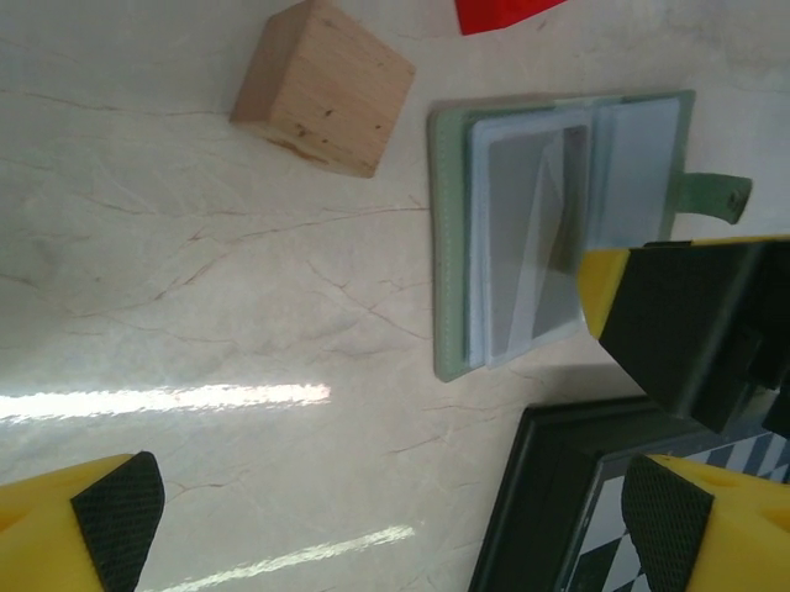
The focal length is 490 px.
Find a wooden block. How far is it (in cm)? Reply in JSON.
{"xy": [325, 89], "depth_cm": 10.8}
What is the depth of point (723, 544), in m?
0.07
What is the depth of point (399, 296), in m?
0.17
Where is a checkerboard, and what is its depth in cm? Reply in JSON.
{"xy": [607, 561], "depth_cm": 25.4}
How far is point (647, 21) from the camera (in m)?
0.21
